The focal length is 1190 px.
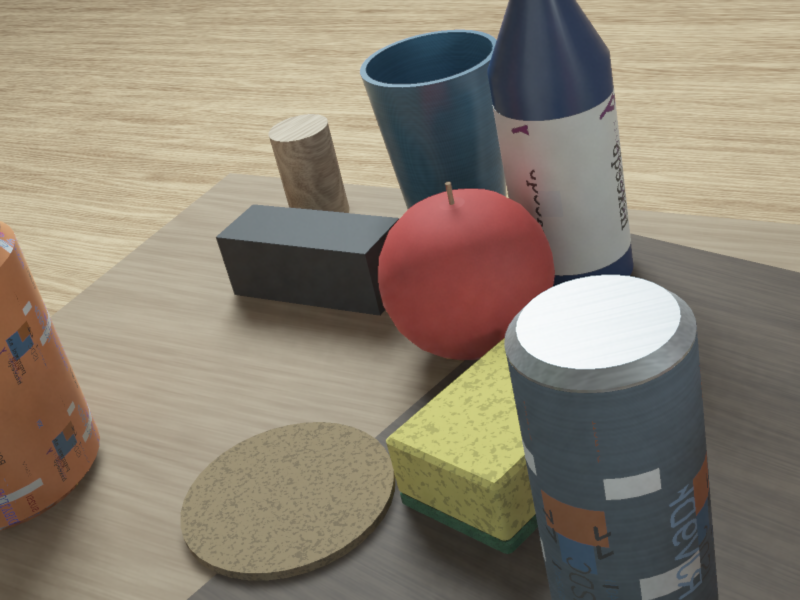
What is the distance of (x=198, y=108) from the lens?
2752 millimetres

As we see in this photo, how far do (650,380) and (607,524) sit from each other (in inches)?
1.96

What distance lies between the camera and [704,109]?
2.225m

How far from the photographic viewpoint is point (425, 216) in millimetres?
527

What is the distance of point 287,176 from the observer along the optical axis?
0.684 m

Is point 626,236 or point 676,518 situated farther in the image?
point 626,236

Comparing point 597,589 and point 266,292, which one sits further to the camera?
point 266,292

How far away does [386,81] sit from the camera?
0.632m

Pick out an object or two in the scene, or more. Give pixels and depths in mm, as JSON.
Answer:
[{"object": "cup", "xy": [437, 112], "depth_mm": 585}, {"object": "coaster", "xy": [287, 501], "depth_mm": 491}]

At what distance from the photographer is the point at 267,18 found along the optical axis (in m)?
3.215

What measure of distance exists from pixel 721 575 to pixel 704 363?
12.5 cm

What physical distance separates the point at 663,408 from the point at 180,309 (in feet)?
1.268

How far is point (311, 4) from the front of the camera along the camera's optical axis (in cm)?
324.1

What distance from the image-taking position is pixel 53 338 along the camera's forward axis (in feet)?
1.695

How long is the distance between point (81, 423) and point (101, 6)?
10.980ft

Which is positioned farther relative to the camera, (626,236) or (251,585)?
(626,236)

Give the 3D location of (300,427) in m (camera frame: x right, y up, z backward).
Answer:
(-0.045, -0.057, -0.532)

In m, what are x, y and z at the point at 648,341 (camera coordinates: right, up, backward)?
(0.066, -0.011, -0.315)
